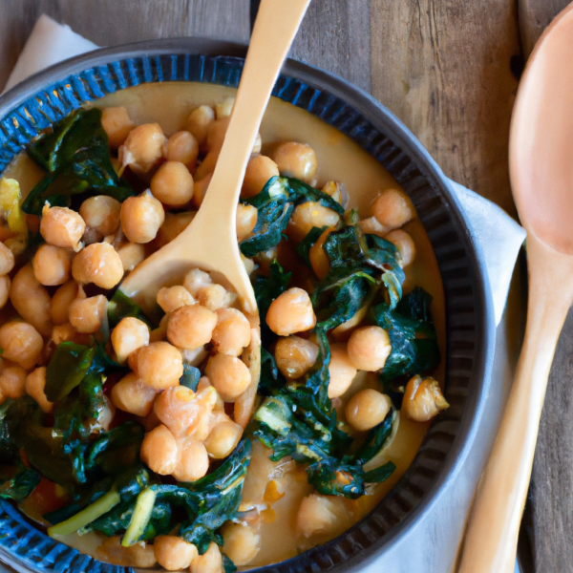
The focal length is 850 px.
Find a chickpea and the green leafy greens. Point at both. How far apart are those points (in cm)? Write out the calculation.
Chickpea: at (31, 300), depth ≈ 19.2 cm
Green leafy greens: at (74, 162), depth ≈ 19.5 cm
Difference in the image plane ≈ 3.3 cm
Depth difference = 19.5 − 19.2 = 0.3 cm
Straight-line distance = √(difference in the image plane² + depth difference²) = √(3.3² + 0.3²) = 3.3 cm
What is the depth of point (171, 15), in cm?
22.0
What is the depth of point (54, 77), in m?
0.190
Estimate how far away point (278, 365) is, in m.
0.193
